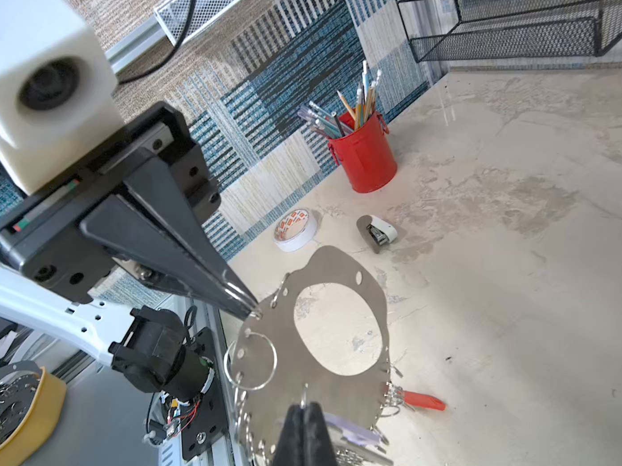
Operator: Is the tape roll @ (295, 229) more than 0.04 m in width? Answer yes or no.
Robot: Yes
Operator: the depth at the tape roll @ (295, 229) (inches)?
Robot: 22.5 in
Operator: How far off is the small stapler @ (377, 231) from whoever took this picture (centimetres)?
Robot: 45.4 cm
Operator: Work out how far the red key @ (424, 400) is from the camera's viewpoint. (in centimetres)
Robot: 29.5 cm
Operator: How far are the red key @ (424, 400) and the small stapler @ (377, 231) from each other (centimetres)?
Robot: 22.8 cm
